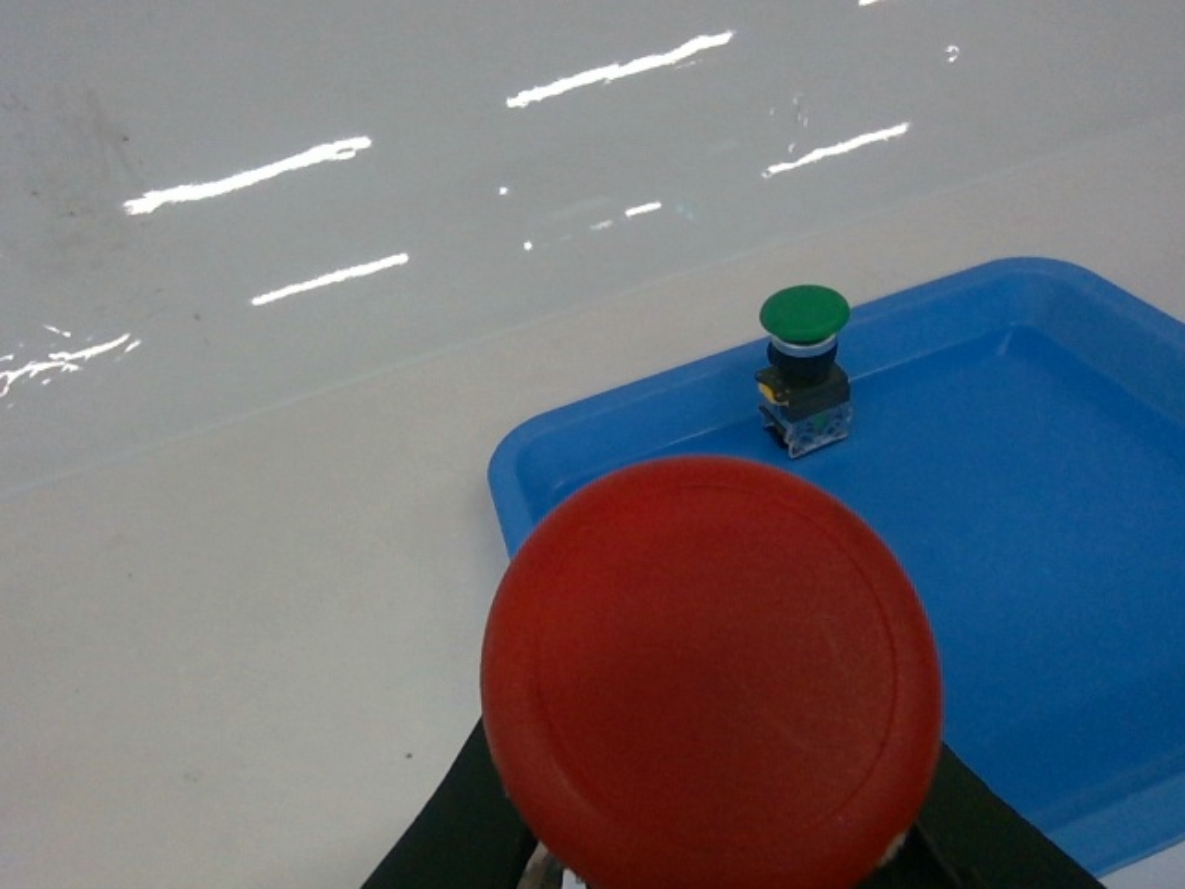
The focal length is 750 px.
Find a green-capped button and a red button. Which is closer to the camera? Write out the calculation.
Green-capped button: at (804, 313), depth ≈ 32.2 cm
Red button: at (713, 689), depth ≈ 6.1 cm
Comparison: 6.1 < 32.2
Closer: red button
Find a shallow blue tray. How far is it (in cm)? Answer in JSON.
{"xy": [1013, 452], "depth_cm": 34.5}
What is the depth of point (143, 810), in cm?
29.8
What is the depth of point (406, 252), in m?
0.484
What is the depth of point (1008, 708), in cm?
26.2
